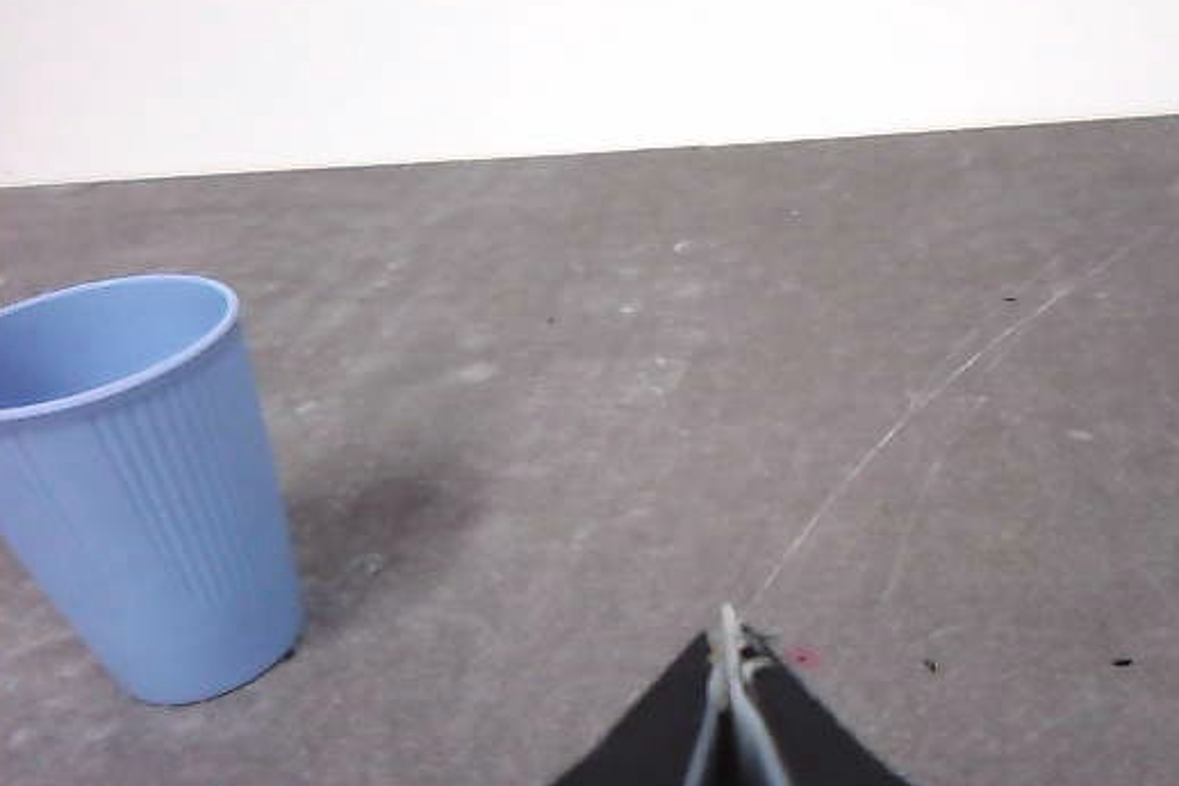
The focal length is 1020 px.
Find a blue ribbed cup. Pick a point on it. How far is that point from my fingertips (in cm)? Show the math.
Where the fingertips would meet: at (727, 657), depth ≈ 13.4 cm
Blue ribbed cup: at (130, 486), depth ≈ 25.7 cm
Ahead = object depth − fingertip depth = 25.7 − 13.4 = 12.3 cm
Right of the fingertips ≈ -14.9 cm
Down from the fingertips ≈ -1.9 cm
Distance = √(ahead² + right² + down²) = √(12.3² + (-14.9)² + (-1.9)²) = 19.4 cm
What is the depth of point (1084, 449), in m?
0.38
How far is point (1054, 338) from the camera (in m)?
0.45
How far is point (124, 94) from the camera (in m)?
0.74
